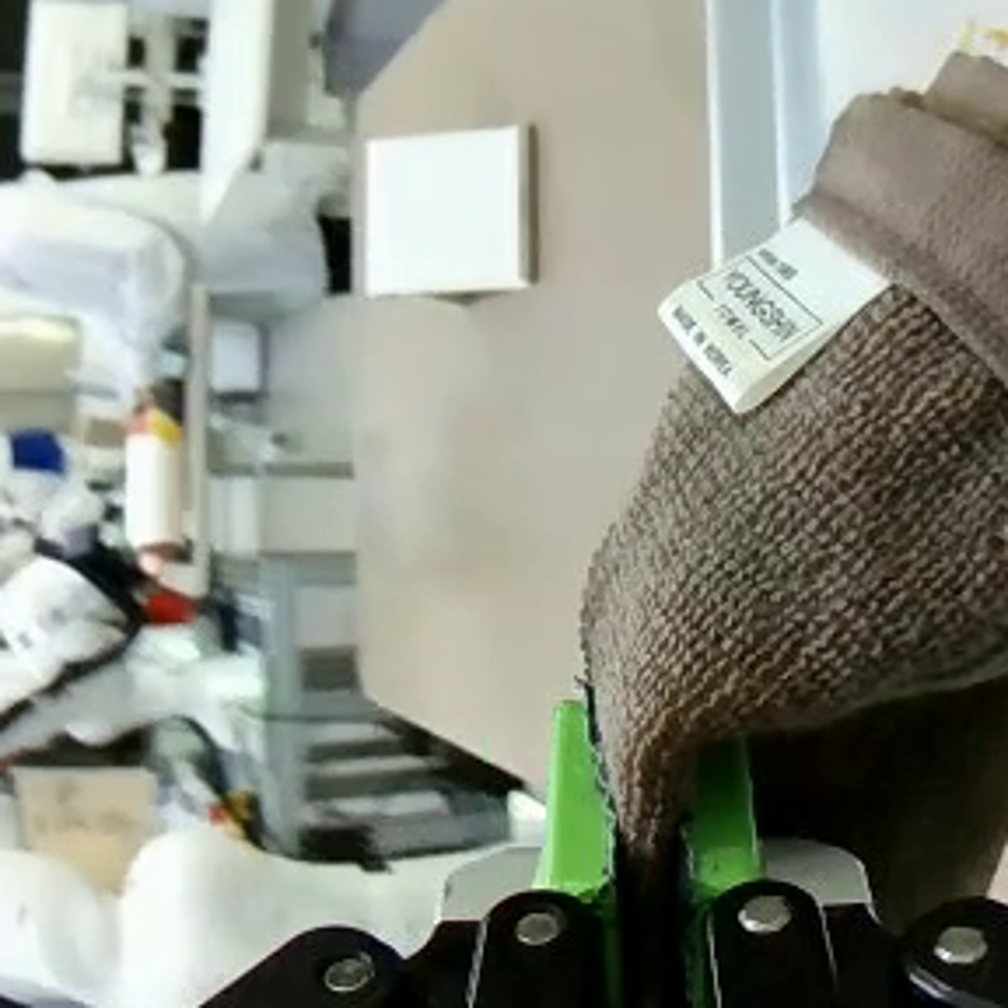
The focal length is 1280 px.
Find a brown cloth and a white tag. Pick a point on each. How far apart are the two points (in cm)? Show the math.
Brown cloth: pixel (848, 579), depth ≈ 11.9 cm
White tag: pixel (768, 309), depth ≈ 13.1 cm
Offset in the image plane ≈ 2.7 cm
Depth offset = 13.1 - 11.9 = 1.2 cm
Straight-line distance = √(offset in the image plane² + depth offset²) = √(2.7² + 1.2²) = 3.0 cm
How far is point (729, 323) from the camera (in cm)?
13.3
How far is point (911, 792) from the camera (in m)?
0.141
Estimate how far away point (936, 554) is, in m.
0.118
